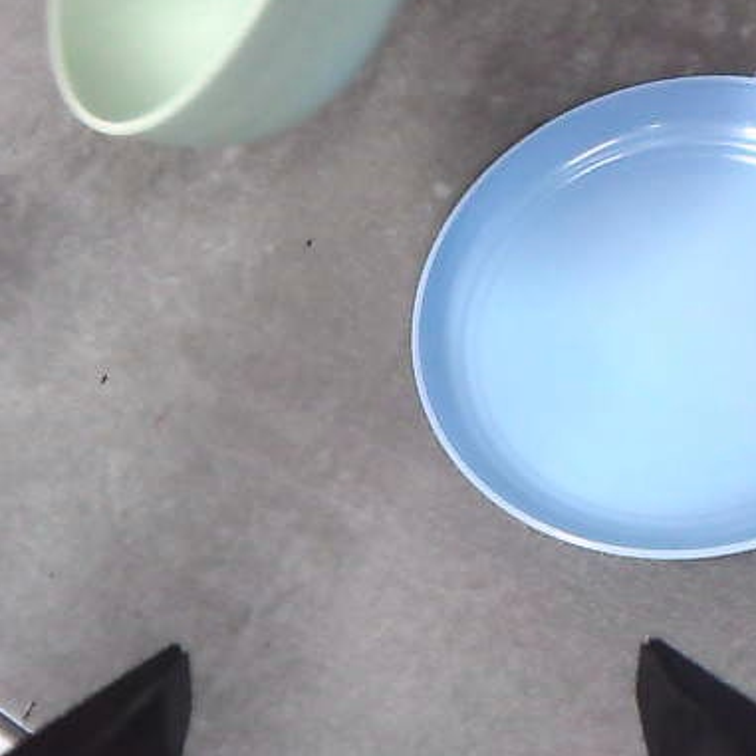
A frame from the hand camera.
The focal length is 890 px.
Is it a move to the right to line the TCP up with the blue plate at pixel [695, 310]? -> Yes
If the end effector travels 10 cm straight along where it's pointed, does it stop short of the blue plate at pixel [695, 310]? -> Yes
